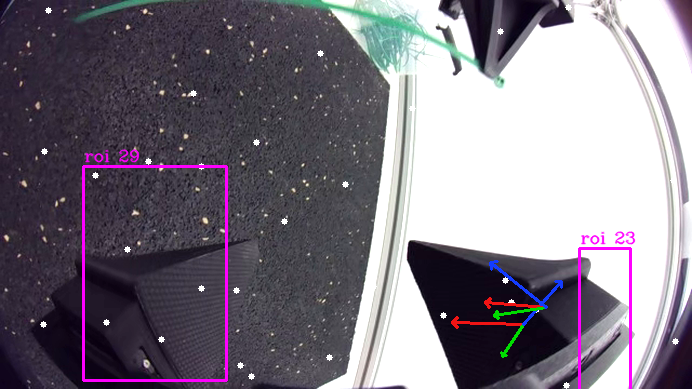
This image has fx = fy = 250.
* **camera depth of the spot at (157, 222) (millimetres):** 150
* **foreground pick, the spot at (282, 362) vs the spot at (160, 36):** spot at (160, 36)
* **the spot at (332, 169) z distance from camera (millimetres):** 331
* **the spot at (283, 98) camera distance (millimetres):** 258
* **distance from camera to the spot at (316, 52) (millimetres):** 301
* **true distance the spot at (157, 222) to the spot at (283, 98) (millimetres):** 182
